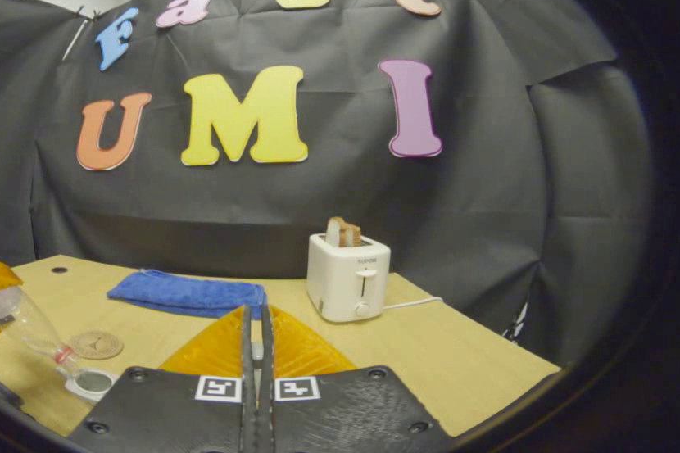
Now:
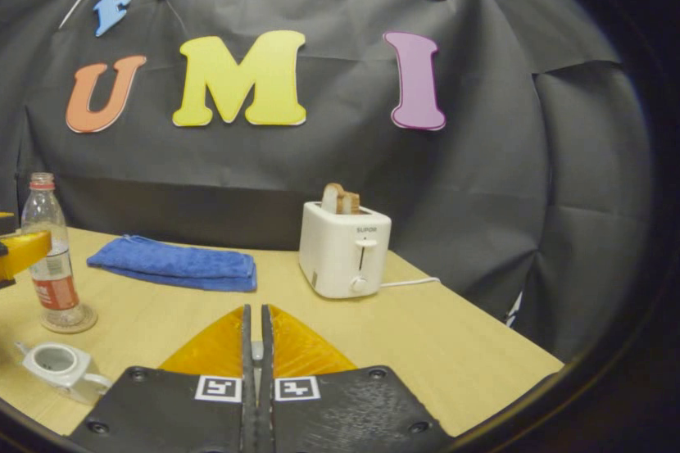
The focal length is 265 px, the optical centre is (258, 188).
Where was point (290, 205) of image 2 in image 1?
[296, 237]
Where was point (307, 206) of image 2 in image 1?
[312, 238]
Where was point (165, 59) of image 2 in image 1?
[170, 97]
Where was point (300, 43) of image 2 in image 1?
[298, 79]
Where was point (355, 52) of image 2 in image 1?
[352, 84]
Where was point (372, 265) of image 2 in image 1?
[374, 291]
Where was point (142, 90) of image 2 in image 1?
[149, 129]
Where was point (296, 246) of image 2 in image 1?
[303, 275]
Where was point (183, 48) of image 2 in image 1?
[186, 87]
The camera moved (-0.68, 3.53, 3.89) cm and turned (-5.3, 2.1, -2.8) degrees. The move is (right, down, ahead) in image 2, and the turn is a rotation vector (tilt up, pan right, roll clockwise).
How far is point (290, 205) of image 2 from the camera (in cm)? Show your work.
Match in image 1: (296, 237)
Lens distortion: too large to triangulate
Estimated depth ≈ 62.2 cm
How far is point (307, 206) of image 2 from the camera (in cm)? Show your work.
Match in image 1: (312, 238)
Lens distortion: too large to triangulate
Estimated depth ≈ 54.4 cm
